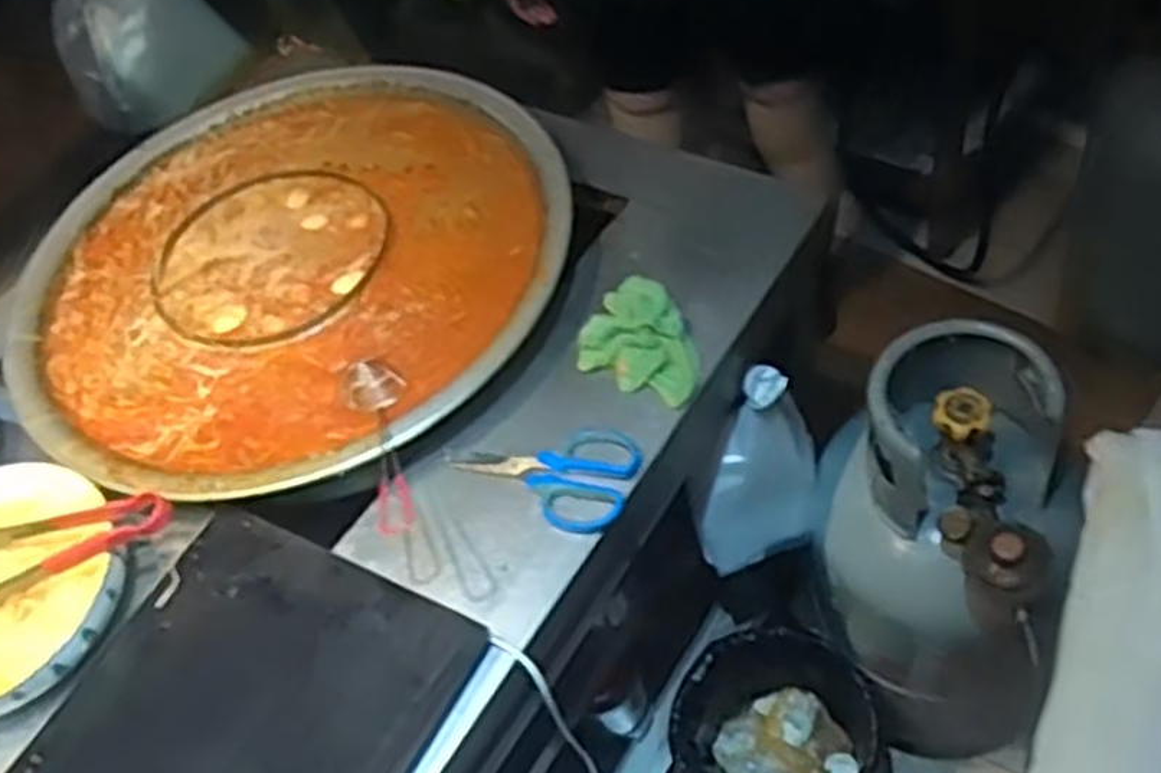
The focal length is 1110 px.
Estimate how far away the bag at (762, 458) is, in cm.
120.5
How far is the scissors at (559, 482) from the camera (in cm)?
97.0
